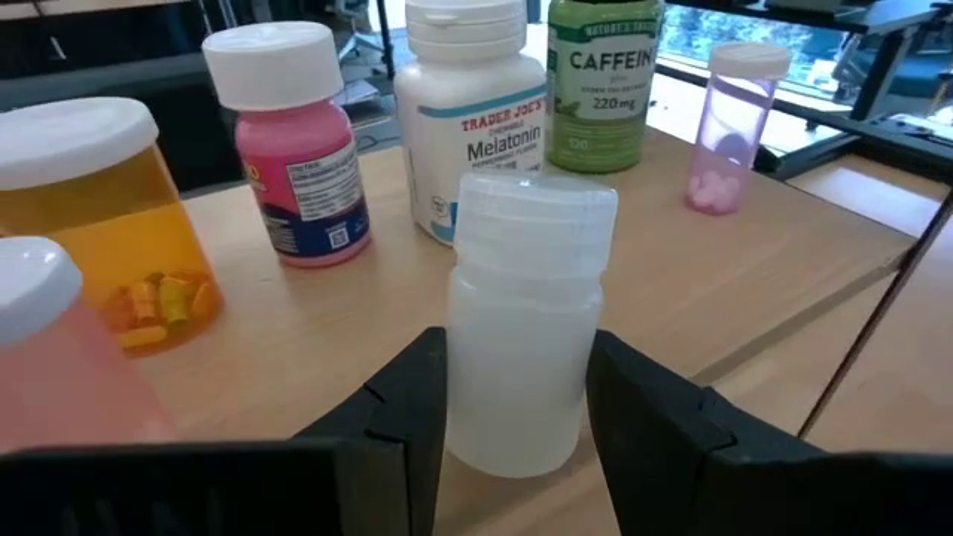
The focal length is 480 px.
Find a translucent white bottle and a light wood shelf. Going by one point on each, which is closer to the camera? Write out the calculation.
Translucent white bottle: at (530, 335), depth ≈ 9.7 cm
Light wood shelf: at (775, 283), depth ≈ 16.5 cm
Comparison: 9.7 < 16.5
Closer: translucent white bottle
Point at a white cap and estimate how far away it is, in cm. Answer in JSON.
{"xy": [274, 69], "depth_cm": 14.4}
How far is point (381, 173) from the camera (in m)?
0.249
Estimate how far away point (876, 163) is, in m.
0.558
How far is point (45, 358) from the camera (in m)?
0.084
